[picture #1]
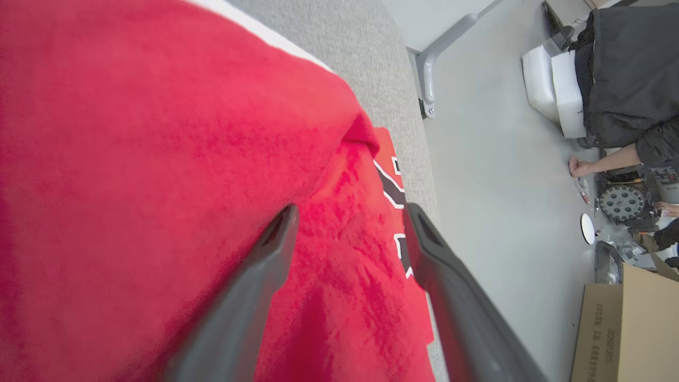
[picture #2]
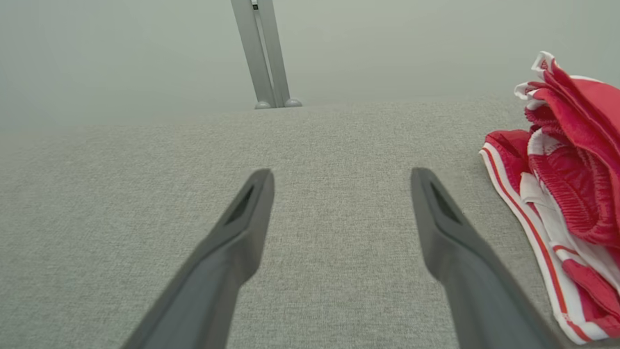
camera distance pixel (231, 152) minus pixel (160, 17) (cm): -32
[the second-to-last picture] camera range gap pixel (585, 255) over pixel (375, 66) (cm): 100
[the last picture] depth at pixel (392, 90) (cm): 73
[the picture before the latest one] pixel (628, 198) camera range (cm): 140
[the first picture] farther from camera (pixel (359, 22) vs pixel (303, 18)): pixel (359, 22)
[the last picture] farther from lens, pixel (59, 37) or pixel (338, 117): pixel (59, 37)
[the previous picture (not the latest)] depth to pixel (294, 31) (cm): 18
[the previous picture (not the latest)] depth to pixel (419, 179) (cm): 23
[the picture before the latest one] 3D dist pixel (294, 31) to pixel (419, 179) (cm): 15
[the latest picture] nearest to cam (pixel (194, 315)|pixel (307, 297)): pixel (194, 315)
